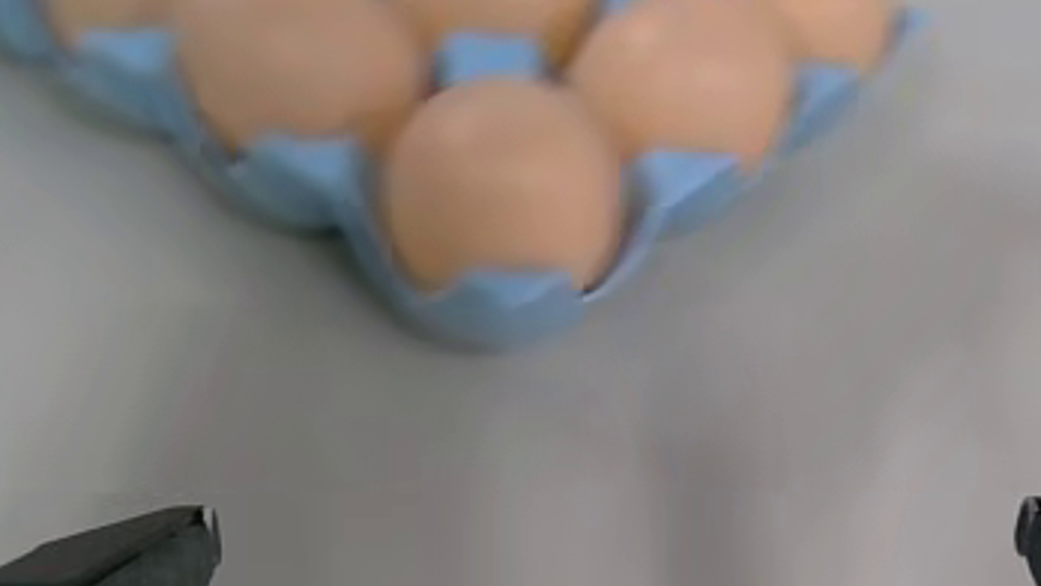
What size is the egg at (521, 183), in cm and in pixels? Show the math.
Actual size ~ 4.1 cm
Opposite edges: (380, 186), (619, 182)
Size in pixels = sqrt((619 - 380)**2 + (186 - 182)**2) = 239 px
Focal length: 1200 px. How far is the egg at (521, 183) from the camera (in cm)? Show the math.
Depth = focal length * actual size / size in pixels = 1200 * 4.1 / 239 = 20.6 cm
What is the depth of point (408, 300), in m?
0.21
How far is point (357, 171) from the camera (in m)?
0.21
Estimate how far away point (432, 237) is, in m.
0.20
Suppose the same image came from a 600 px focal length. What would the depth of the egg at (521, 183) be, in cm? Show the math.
Depth = focal length * actual size / size in pixels = 600 * 4.1 / 239 = 10.3 cm
